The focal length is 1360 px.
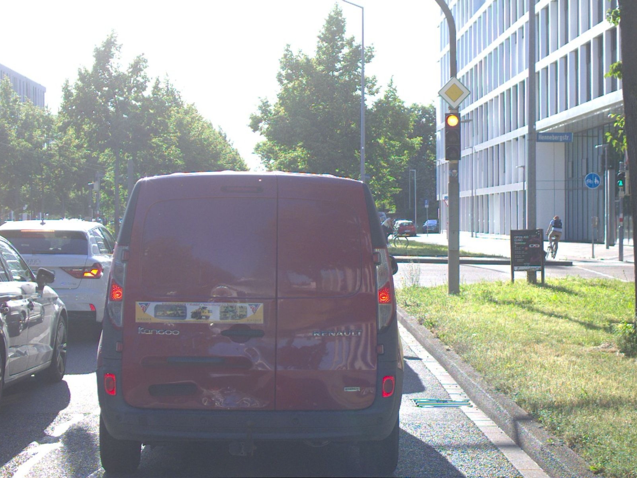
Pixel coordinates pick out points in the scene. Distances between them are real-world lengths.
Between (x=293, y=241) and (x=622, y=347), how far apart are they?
24.4ft

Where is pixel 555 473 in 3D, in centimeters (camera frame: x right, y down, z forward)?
(144, 141, 827)

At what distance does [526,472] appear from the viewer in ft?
27.5

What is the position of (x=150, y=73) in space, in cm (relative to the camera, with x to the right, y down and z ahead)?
(-846, -828, 6851)

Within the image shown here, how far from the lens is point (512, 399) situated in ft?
35.5

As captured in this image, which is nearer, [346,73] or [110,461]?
[110,461]

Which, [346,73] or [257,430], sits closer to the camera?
[257,430]

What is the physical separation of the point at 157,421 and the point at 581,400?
4012 millimetres

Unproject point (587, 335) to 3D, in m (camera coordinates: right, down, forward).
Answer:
(3.20, 1.14, 16.24)

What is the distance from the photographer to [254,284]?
24.5ft

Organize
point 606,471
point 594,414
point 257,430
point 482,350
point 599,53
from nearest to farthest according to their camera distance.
point 257,430 → point 606,471 → point 594,414 → point 482,350 → point 599,53

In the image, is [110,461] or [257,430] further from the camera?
[110,461]

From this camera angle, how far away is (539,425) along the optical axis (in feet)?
31.0

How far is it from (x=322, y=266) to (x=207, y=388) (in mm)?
934

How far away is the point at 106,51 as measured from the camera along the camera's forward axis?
69.1 meters

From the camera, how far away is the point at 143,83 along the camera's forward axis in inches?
2695

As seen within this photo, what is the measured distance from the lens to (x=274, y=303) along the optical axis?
746 cm

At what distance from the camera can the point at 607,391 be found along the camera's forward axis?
35.2 feet

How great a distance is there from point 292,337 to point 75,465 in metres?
1.88

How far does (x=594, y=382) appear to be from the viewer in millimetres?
11385

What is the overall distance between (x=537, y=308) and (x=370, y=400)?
42.0ft

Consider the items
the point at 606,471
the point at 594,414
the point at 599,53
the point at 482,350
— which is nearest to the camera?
the point at 606,471

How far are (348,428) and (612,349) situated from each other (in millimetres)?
7296
